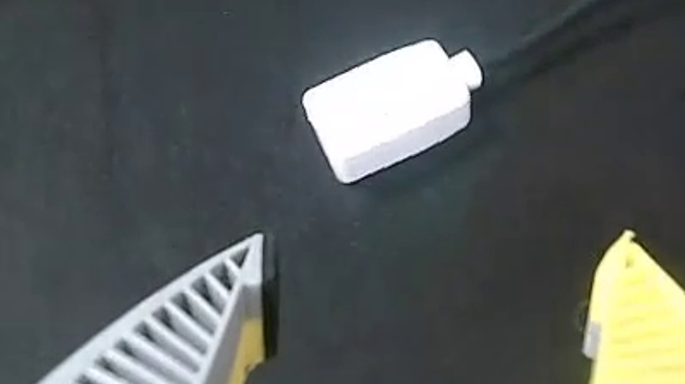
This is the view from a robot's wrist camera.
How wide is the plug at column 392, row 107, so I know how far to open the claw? 3.4 cm
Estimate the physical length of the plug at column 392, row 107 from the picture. 5.6 cm
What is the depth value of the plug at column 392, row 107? 24.4 cm
